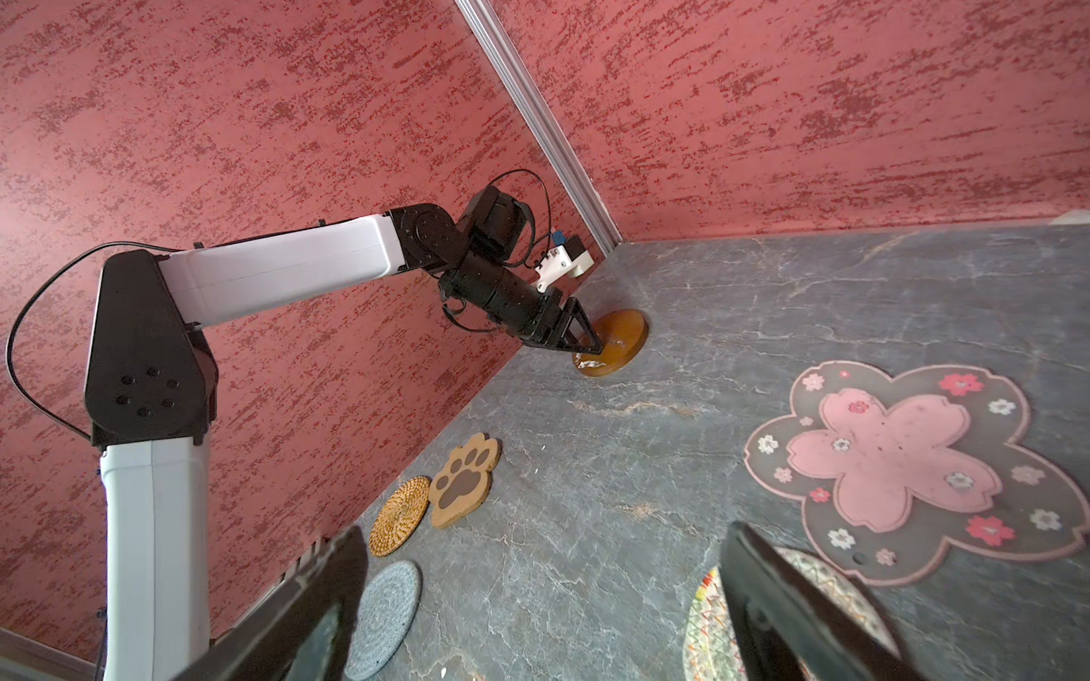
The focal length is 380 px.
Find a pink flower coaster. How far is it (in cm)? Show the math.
Pixel: (902, 462)
Edges: (899, 375), (932, 569)
Span in the image = sqrt((932 - 899)^2 + (569 - 375)^2) = 197 px
Real span ≈ 12.1 cm
Depth = focal length * real span / span in the image = 380 * 12.1 / 197 = 23.3 cm
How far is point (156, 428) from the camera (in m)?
0.275
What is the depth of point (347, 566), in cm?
8.6
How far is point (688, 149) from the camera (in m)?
0.516
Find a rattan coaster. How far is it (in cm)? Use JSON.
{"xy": [399, 518], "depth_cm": 52.2}
